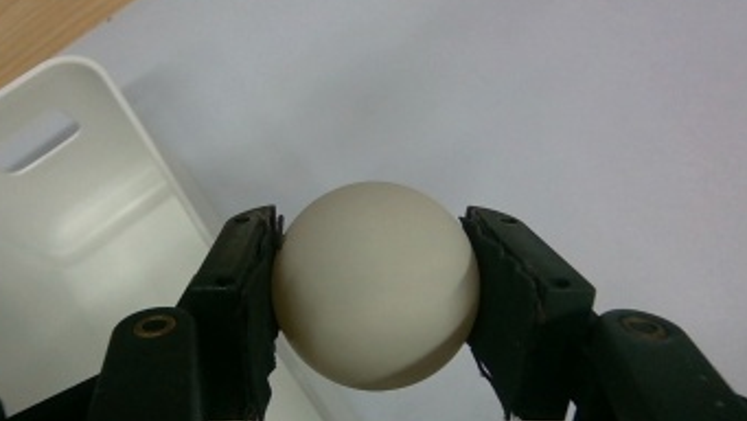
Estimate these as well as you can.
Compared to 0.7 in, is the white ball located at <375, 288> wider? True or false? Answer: true
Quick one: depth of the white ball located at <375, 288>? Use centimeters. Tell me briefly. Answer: The z-distance from the camera to the white ball located at <375, 288> is 8.7 cm.
